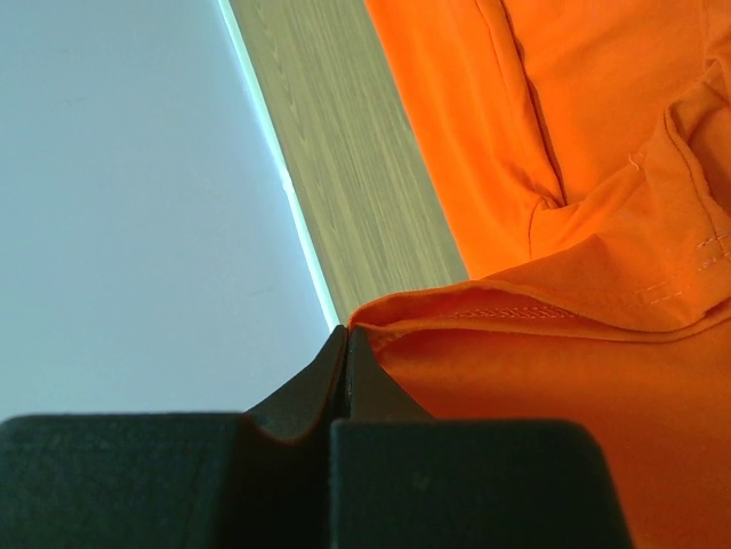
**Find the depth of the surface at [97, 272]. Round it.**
45 centimeters.

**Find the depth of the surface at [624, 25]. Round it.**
17 centimeters.

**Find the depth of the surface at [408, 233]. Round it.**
35 centimeters.

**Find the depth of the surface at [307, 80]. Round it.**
39 centimeters.

